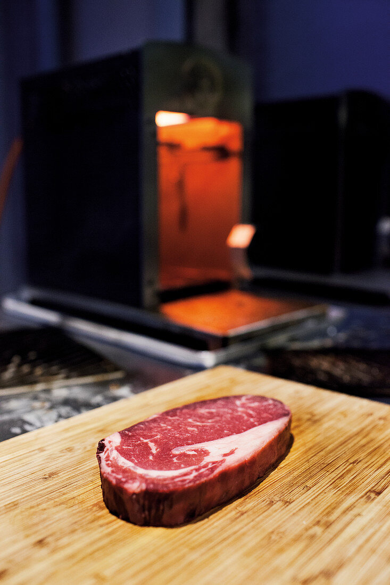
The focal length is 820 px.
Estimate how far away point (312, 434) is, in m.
0.79
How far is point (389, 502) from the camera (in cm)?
70.1
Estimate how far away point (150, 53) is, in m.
1.04
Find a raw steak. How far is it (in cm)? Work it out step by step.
Position in the image: (191, 458)
Opposite edges: (104, 493), (290, 417)
Size in pixels = √((290 - 104)² + (493 - 417)²) = 201 px
Physical size ≈ 17.7 cm
Distance = focal length · physical size / size in pixels = 820 · 17.7 / 201 = 72.2 cm
